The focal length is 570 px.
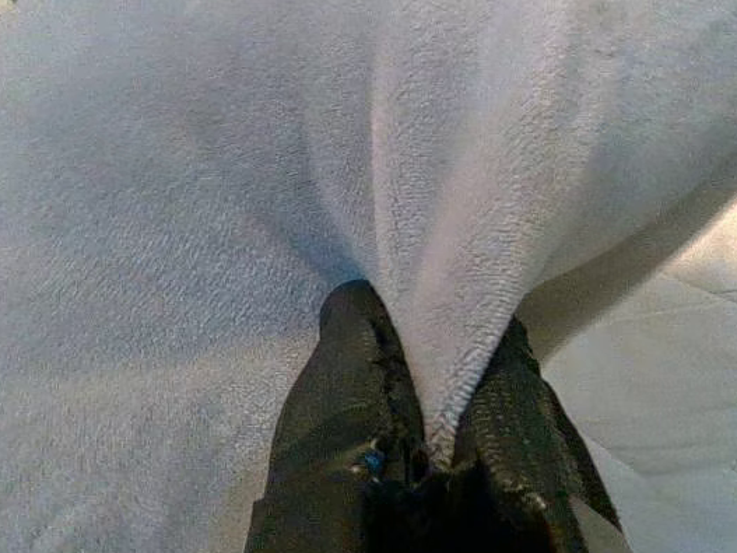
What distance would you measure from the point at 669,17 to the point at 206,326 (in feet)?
0.313

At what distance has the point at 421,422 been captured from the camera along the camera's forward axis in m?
0.065

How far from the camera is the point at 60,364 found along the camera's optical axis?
9.6cm

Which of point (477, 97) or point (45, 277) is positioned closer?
point (477, 97)

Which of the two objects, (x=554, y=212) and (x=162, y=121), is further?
(x=162, y=121)

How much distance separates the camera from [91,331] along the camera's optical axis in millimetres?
98

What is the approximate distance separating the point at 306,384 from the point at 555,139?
4.5 cm

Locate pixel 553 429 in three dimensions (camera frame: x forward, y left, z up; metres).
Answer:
(0.063, -0.020, -0.017)

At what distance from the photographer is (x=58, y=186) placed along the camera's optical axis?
104 millimetres

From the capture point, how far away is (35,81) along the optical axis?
108 mm

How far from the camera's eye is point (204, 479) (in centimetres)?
8.8

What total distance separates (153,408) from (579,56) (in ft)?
0.280

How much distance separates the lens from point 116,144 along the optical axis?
0.336 feet

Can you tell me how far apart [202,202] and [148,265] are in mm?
15

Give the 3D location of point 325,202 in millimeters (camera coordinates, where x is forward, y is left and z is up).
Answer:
(97, 7, 13)

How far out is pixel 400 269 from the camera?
0.246ft

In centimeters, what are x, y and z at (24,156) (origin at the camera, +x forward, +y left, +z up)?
(10.6, 6.6, 2.3)

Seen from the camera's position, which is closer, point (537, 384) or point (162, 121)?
point (537, 384)

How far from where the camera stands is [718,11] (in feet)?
0.326

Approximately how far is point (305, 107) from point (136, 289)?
4.4 centimetres

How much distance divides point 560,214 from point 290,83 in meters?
0.054
